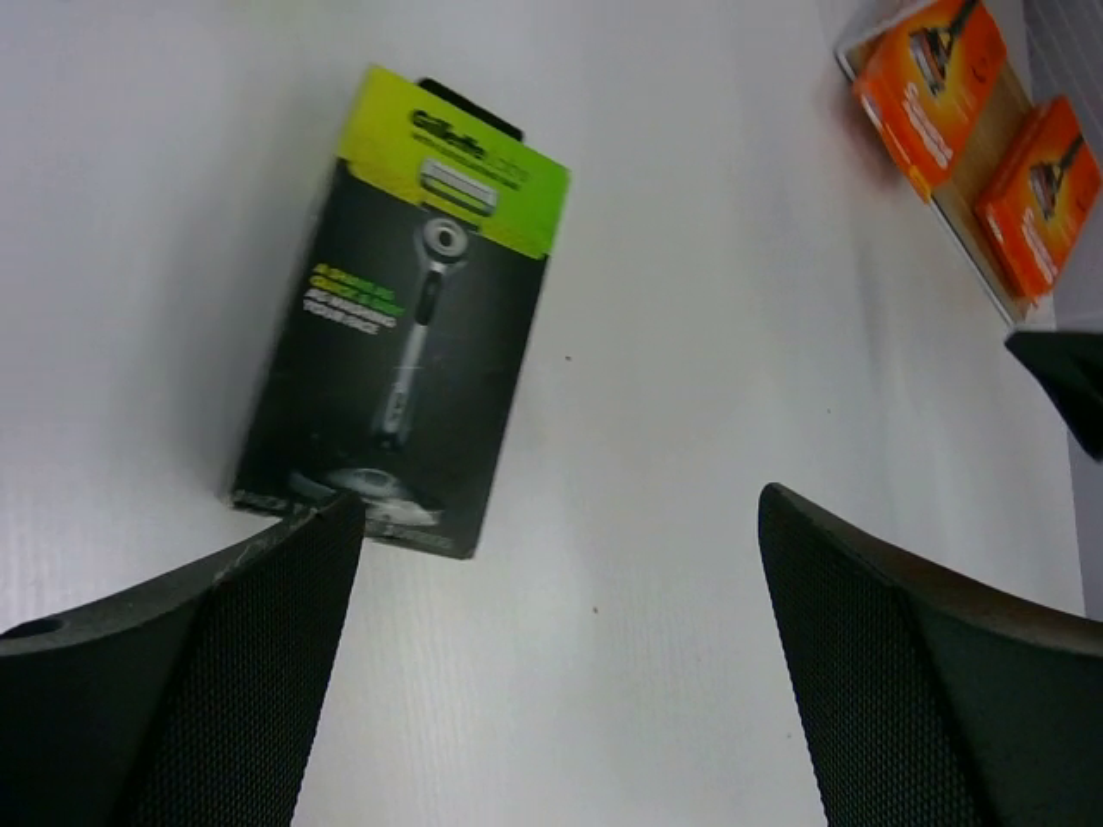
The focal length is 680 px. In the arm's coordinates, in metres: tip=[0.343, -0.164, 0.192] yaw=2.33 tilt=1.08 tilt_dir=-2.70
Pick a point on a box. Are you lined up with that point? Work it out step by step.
Box: pixel (385, 404)
Where the gripper would land, going straight down: (390, 497)
Gap right in the image: about -0.003 m
Gap up in the image: about 0.036 m
Image right, in the arm's axes = (cos(yaw), sin(yaw)) = (cos(2.33), sin(2.33)) = (-0.688, 0.725)
Image up, in the arm's axes = (-sin(yaw), cos(yaw)) = (-0.725, -0.688)
Move = gap right * image right + gap up * image up = -0.003 * (-0.688, 0.725) + 0.036 * (-0.725, -0.688) = (-0.024, -0.027) m
Target = tip + move = (0.343, -0.164) + (-0.024, -0.027) = (0.319, -0.191) m
Distance to move = sqrt((-0.024)^2 + (-0.027)^2) = 0.036 m
Lined up (within 0.02 m)? 0.036 >= 0.02, so no
